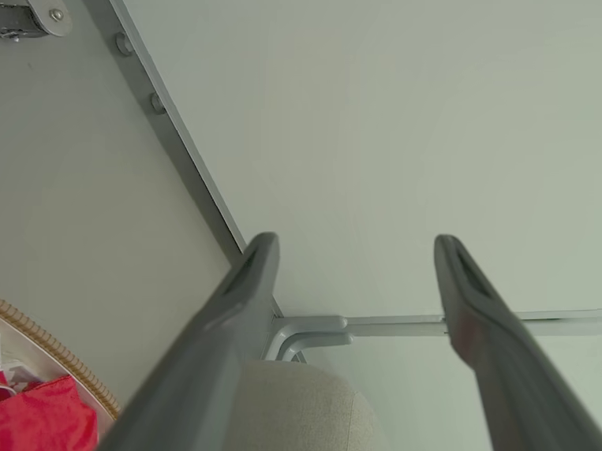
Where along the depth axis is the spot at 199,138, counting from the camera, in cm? The spot at 199,138 sits about 68.7 cm away.
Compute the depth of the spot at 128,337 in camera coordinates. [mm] Its depth is about 637 mm.
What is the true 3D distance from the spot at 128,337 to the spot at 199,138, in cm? My estimate is 34.8 cm.
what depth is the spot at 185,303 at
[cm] About 77.0 cm from the camera.
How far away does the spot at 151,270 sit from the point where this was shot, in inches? It's 27.4 in away.
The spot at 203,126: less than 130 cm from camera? yes
